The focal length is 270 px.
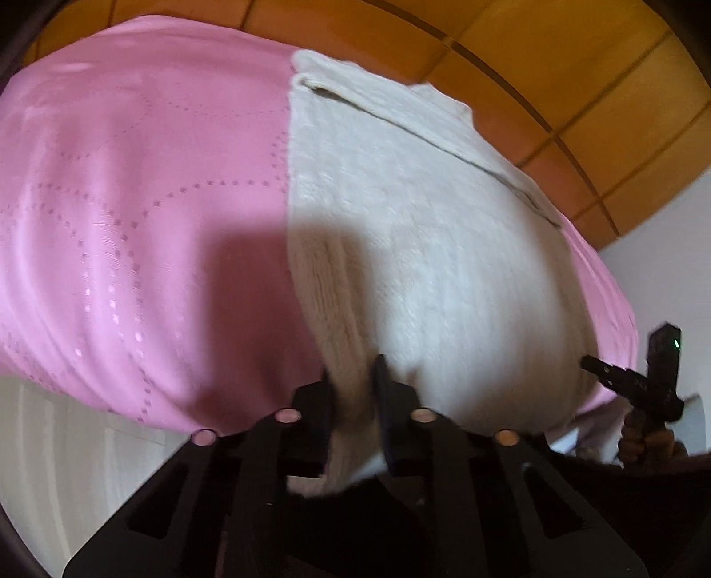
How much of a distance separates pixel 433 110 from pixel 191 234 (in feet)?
1.112

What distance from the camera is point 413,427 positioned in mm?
76

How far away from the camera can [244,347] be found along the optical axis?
0.352ft

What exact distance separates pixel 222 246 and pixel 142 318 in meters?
0.051

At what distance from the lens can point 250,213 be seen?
133 mm

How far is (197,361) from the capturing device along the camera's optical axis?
0.096m

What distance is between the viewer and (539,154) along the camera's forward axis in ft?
1.803

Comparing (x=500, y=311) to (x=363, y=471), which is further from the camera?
(x=500, y=311)

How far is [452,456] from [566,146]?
0.846 m

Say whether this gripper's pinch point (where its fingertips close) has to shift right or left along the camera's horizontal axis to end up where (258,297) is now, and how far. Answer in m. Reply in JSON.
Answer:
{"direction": "left", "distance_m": 0.043}

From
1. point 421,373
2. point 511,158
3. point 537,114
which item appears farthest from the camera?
point 511,158

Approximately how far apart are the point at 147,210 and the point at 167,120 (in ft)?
0.304

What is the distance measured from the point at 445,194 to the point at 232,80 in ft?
0.786

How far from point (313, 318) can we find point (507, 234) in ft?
0.749

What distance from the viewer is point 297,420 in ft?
0.251

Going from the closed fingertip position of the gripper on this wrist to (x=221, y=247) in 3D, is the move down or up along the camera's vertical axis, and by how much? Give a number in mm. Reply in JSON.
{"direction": "up", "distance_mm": 58}

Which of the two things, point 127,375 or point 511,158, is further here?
point 511,158

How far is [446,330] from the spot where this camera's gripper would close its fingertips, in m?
0.061

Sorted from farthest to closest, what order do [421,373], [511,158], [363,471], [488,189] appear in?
[511,158], [488,189], [421,373], [363,471]

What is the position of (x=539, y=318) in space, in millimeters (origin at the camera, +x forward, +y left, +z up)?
(218, -176, -21)

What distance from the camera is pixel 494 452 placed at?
61 mm

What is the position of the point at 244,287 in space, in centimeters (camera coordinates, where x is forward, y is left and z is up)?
(11.6, 4.9, 0.4)

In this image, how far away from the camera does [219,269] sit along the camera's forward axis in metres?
0.115

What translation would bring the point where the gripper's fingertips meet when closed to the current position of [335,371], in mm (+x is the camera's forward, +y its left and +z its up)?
(-19, 8, 3)

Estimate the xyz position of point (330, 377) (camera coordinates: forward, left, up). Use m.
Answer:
(0.110, 0.010, -0.034)

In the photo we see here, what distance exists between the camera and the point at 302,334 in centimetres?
12.0
